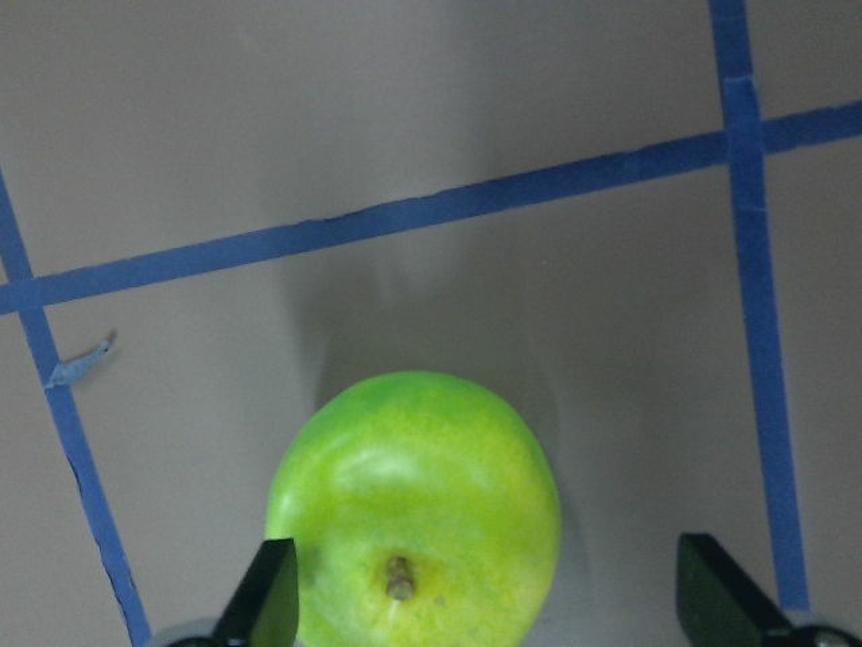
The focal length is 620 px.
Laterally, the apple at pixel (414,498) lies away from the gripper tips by 18mm left.
